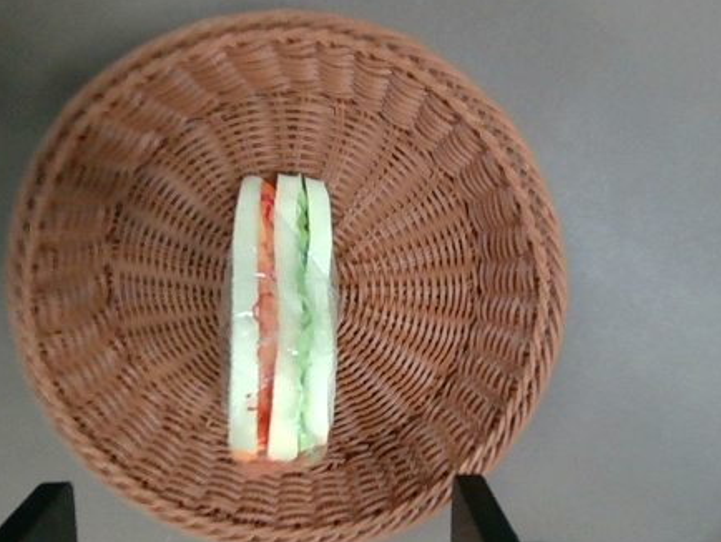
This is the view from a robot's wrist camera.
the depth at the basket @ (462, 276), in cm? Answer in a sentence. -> From the viewpoint of this photo, the basket @ (462, 276) is 38.1 cm away.
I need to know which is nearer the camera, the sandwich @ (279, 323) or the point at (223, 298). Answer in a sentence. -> The nearer to the camera, of the sandwich @ (279, 323) and the point at (223, 298), is the sandwich @ (279, 323).
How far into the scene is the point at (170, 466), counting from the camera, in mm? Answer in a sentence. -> Measured from the camera, the point at (170, 466) is 379 mm away.
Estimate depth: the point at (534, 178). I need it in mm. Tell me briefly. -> The point at (534, 178) is at a depth of 326 mm.
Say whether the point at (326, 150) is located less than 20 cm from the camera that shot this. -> no
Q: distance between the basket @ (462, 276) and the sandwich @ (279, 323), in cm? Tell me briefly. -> The basket @ (462, 276) and the sandwich @ (279, 323) are 12.7 cm apart.
